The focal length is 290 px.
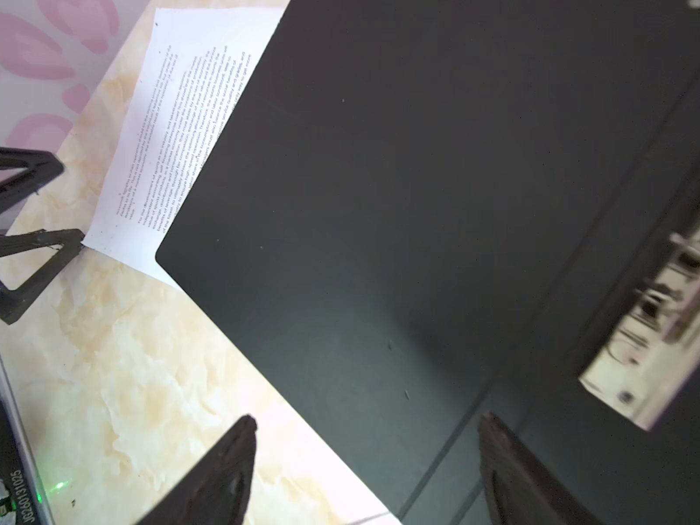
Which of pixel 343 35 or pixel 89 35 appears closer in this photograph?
pixel 343 35

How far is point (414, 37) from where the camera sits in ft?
0.567

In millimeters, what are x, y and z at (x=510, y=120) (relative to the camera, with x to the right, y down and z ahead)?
(83, -68, 147)

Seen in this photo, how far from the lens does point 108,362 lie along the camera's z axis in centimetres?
24.7

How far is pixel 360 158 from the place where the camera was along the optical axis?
0.178 meters

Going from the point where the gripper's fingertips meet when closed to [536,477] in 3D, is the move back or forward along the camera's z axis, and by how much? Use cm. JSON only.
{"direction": "back", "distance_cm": 2.9}

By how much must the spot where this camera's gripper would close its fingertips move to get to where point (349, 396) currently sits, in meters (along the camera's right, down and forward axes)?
(-0.004, 0.019, 0.070)

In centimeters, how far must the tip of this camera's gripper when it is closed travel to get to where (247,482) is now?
3.6

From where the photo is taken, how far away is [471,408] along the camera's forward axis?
13.9 cm

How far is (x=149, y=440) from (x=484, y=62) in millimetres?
317

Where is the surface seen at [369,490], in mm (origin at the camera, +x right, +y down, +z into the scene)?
(11, 113, 156)

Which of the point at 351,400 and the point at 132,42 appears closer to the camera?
the point at 351,400

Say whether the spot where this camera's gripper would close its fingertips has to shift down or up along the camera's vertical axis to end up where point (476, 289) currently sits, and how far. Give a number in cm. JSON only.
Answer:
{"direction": "up", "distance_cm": 3.8}

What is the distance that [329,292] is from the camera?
0.576 ft

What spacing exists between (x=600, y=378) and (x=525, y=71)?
14.2 centimetres

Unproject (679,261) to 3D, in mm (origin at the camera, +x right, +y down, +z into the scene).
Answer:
(134, 0, 112)

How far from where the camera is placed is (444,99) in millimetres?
162

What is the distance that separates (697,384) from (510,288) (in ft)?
0.243

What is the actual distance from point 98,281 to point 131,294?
0.045 metres

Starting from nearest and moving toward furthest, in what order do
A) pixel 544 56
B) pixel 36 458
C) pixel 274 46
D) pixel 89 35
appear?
pixel 544 56 → pixel 274 46 → pixel 36 458 → pixel 89 35

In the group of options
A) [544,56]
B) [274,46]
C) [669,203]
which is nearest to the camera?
[669,203]

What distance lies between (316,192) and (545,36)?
144 millimetres

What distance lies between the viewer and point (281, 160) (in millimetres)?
200

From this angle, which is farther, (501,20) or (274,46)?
(274,46)

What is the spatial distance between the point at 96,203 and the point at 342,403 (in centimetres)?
27.8

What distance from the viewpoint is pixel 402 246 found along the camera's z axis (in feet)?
0.530

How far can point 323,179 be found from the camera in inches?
7.31
